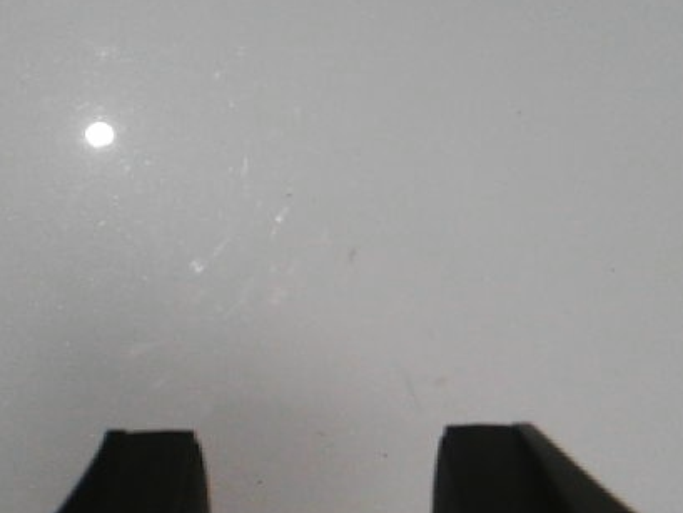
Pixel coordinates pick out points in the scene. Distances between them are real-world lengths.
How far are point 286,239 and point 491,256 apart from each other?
0.281 feet

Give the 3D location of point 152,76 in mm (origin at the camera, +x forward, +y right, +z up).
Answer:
(363, -84, 80)

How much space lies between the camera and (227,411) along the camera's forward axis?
1.003 feet

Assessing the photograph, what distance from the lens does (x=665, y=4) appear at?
16.25 inches

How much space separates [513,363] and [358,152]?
0.363 ft

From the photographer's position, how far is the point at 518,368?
0.326 m

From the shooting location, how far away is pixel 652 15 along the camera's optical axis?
40.9cm

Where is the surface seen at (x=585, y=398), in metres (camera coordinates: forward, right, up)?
(0.324, 0.094, -0.055)

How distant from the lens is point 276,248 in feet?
1.100

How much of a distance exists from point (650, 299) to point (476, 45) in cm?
14.0

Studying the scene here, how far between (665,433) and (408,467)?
0.101 meters

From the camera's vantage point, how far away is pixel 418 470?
0.305m

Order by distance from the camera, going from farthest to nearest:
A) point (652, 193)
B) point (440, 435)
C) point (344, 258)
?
point (652, 193) → point (344, 258) → point (440, 435)

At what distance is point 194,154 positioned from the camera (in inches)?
13.75

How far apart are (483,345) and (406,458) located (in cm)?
5.6

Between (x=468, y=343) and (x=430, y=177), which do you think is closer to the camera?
(x=468, y=343)

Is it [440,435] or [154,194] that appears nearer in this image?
[440,435]

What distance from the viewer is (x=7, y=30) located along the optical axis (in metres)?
0.364

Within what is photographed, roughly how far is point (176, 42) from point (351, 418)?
0.187m

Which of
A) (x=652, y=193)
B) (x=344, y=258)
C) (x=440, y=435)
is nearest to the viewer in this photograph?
(x=440, y=435)

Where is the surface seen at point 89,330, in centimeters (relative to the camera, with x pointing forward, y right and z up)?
(31.3, -9.7, -2.8)

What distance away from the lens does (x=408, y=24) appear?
0.391 m

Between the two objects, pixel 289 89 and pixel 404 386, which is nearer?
pixel 404 386
